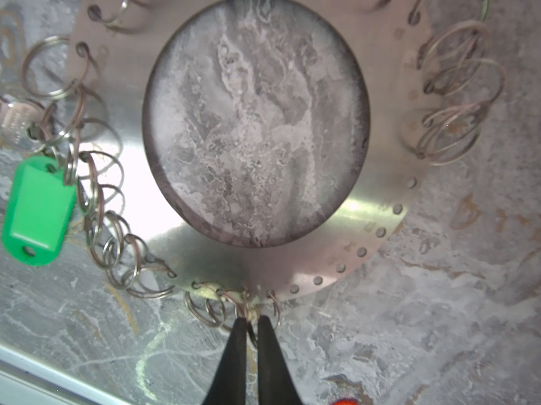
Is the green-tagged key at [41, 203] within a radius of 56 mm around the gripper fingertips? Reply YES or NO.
NO
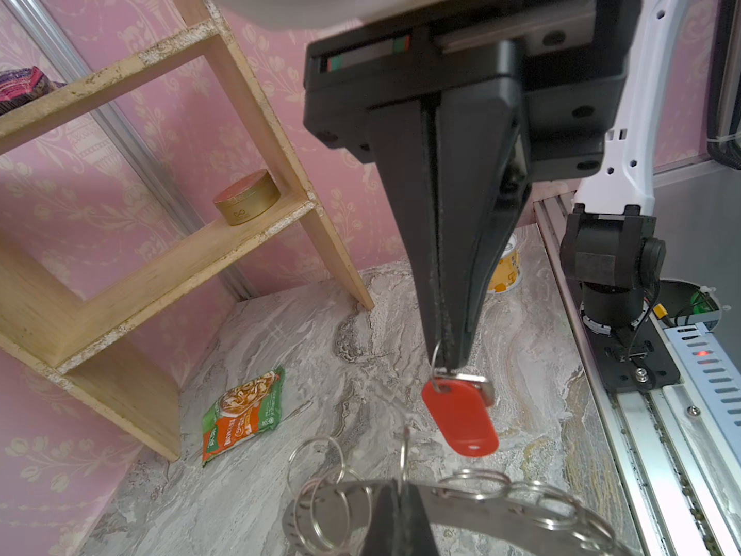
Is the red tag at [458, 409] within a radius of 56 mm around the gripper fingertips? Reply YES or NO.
YES
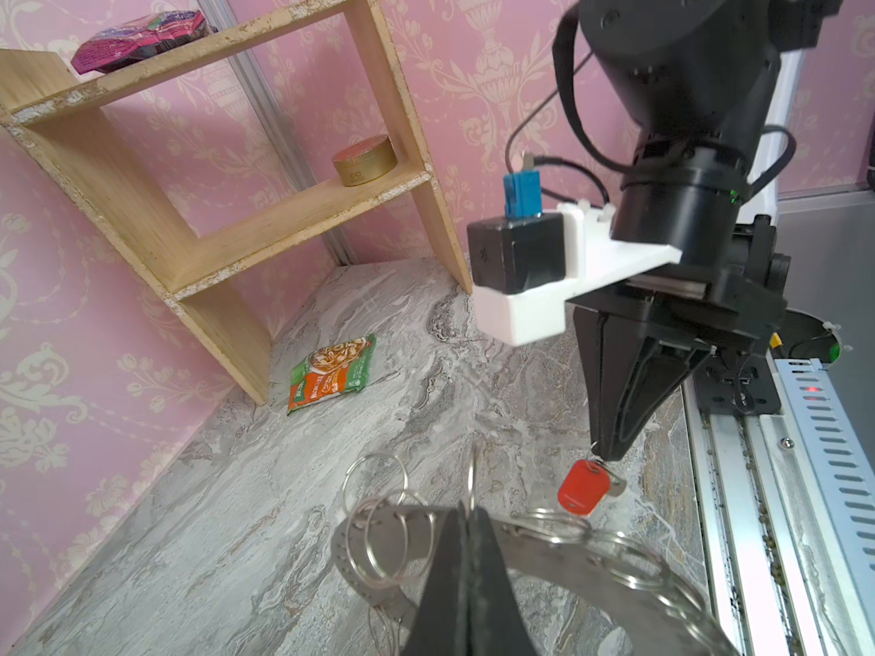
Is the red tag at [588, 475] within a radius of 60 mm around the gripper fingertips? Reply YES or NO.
NO
